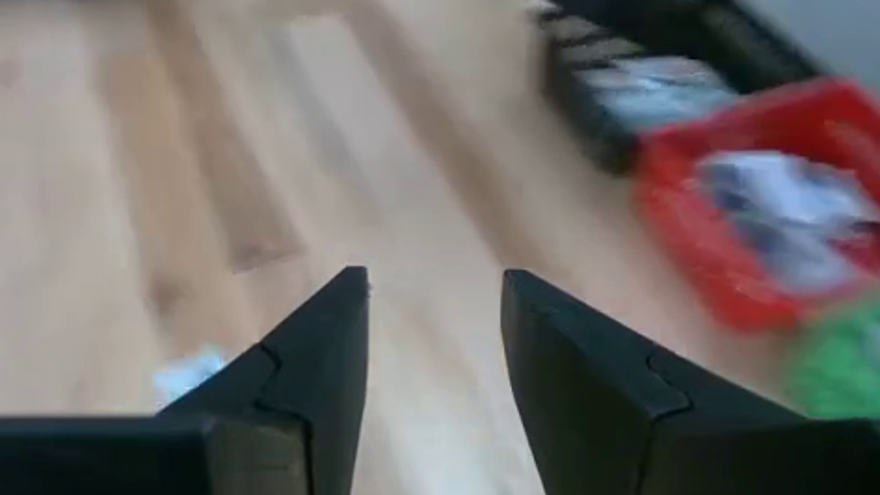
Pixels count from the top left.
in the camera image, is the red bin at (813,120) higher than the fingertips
yes

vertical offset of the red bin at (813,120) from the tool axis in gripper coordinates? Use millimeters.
down: 35mm

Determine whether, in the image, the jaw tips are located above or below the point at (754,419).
above

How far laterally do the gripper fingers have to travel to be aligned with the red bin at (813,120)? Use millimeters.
right: 254mm

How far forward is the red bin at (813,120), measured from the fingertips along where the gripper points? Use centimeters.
26.4cm

